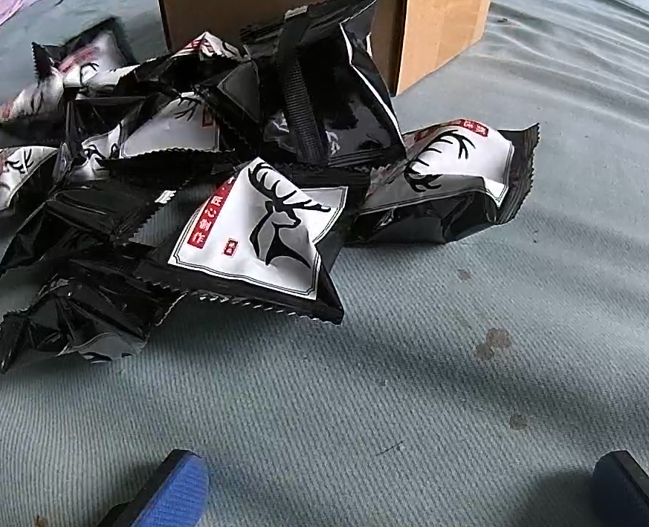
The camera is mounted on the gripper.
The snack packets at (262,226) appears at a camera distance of 13 cm.
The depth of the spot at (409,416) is 11 cm.
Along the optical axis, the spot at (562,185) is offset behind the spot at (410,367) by 5 cm.
